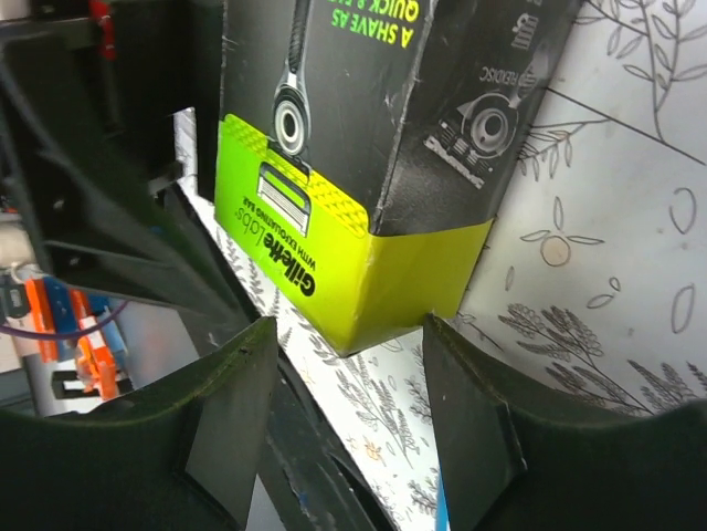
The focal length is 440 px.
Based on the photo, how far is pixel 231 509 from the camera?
3.62 inches

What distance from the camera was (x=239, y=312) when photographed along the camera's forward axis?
0.181 m

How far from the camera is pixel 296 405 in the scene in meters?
0.289

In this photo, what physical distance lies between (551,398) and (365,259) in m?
0.056

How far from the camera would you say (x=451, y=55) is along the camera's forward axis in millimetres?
95

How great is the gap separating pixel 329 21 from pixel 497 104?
4.7cm

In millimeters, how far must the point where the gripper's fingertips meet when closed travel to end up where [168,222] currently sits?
80

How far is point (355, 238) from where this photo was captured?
0.116m

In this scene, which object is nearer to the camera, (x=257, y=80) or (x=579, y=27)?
(x=579, y=27)

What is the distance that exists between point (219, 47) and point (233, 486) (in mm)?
167

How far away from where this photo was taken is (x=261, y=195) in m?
0.152

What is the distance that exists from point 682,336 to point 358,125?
9.7cm

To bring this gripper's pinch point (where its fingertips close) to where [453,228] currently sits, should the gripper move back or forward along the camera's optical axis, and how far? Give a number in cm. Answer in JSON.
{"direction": "back", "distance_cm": 2.3}

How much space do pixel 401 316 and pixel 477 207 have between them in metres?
0.040

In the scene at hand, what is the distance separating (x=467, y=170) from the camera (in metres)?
0.117

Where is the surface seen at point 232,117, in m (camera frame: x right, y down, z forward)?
(-0.045, -0.056, 0.160)

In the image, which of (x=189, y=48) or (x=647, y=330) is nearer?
(x=647, y=330)

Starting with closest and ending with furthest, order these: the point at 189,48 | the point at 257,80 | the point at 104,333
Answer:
the point at 257,80
the point at 189,48
the point at 104,333

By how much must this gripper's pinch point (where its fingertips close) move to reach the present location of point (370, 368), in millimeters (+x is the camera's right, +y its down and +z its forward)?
(10, 29, 63)

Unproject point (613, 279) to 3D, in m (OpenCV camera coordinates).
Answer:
(0.072, 0.002, 0.119)

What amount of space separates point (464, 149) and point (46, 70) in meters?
0.126

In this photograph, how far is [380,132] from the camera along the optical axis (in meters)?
0.102

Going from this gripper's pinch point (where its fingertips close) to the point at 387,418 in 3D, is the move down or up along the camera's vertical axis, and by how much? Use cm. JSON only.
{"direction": "down", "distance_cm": 5.2}

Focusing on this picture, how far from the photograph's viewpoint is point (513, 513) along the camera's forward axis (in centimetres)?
6.9

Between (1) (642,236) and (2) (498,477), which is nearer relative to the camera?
(2) (498,477)

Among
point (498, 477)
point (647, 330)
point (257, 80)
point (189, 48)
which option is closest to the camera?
point (498, 477)

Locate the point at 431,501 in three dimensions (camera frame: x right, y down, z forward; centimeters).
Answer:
(3.5, 10.5, 19.6)
